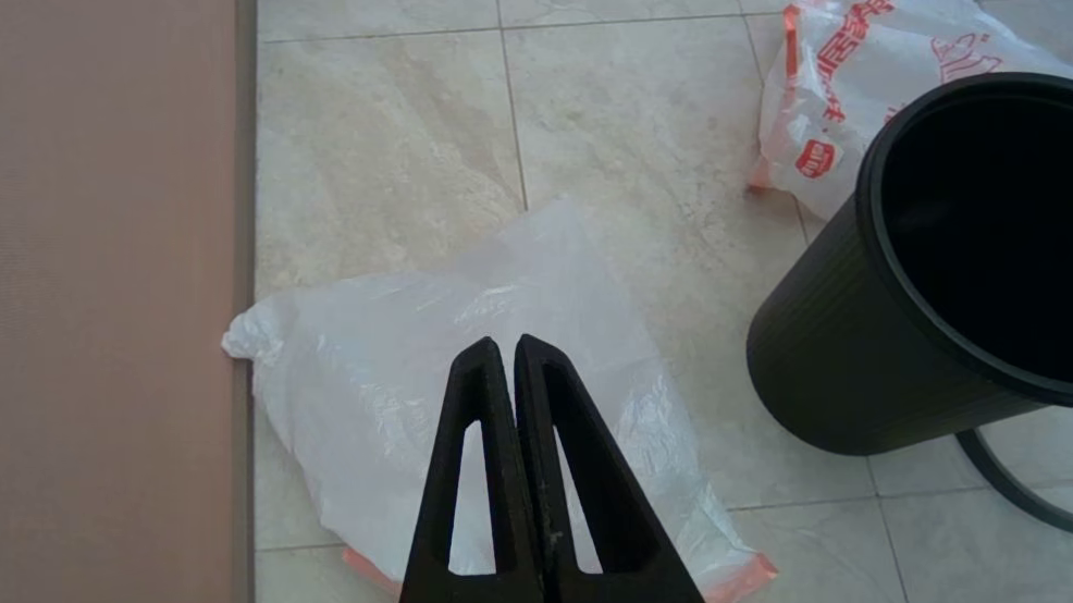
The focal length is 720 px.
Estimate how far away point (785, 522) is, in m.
0.685
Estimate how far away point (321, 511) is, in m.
0.542
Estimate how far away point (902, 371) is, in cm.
50.2
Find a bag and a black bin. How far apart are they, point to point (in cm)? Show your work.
Bag: pixel (350, 343), depth: about 58.1 cm
Black bin: pixel (998, 210), depth: about 60.5 cm
Offset across the image: about 56.5 cm
Depth offset = 60.5 - 58.1 = 2.4 cm
Distance = sqrt(offset across the image^2 + depth offset^2) = sqrt(56.5^2 + 2.4^2) = 56.6 cm
